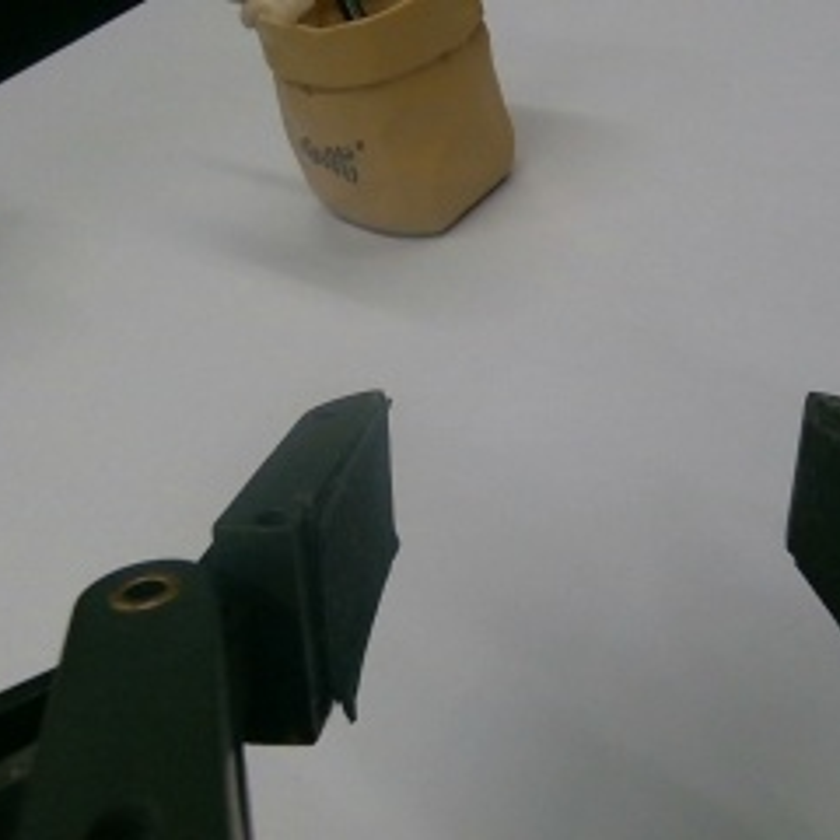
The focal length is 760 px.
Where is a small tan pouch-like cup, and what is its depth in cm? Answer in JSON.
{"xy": [397, 124], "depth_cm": 24.4}
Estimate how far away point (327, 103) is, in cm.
24.3
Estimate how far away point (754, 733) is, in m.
0.142
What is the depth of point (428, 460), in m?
0.206
